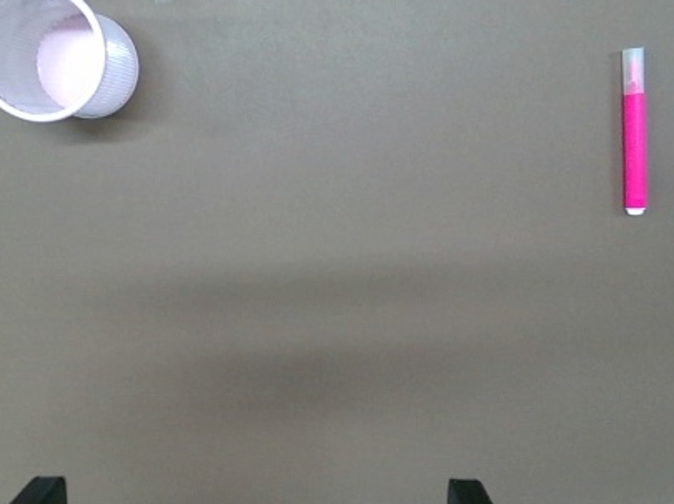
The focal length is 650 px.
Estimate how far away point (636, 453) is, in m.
0.57
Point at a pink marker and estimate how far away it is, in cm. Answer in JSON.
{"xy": [636, 180], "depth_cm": 51.7}
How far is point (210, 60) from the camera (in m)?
0.51
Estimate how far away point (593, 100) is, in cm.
51.4
